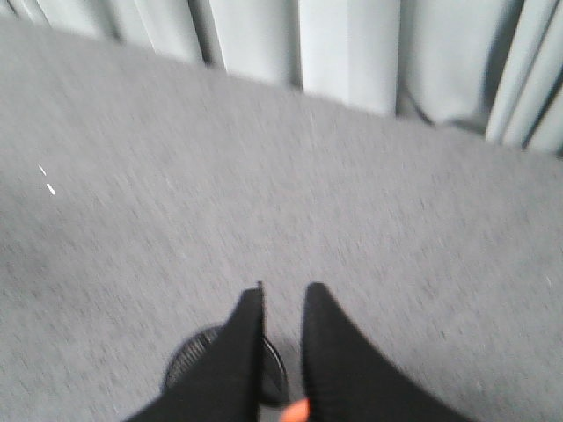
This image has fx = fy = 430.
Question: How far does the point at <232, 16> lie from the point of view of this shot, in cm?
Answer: 55.1 cm.

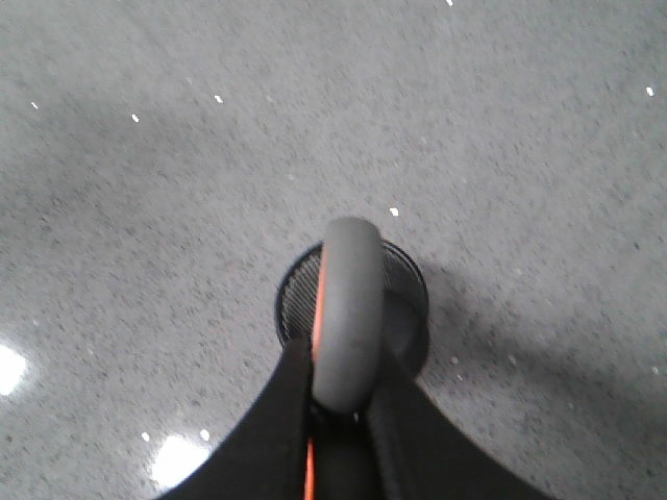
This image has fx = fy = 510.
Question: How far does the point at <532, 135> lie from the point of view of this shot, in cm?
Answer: 42.3 cm.

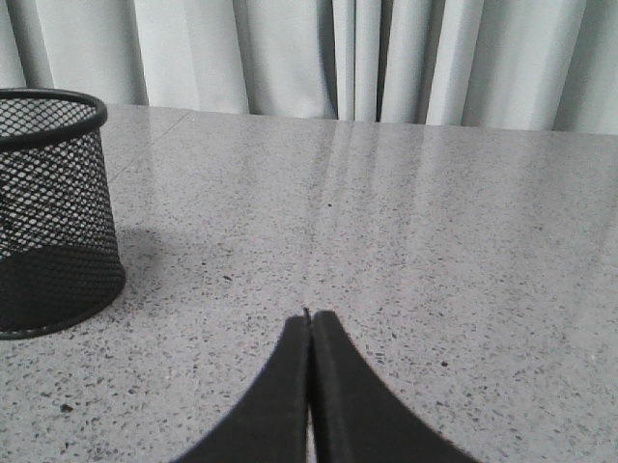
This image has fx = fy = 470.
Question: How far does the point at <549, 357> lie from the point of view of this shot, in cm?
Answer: 22.8 cm.

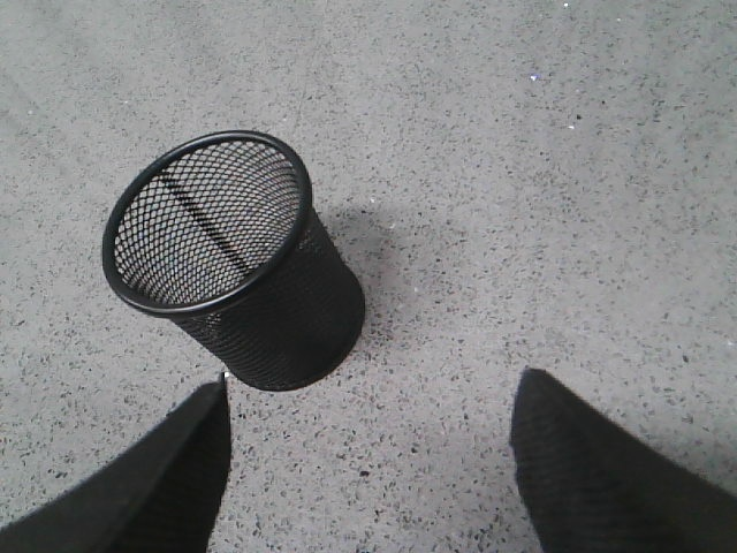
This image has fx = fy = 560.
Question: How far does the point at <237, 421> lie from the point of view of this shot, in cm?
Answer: 28.0 cm.

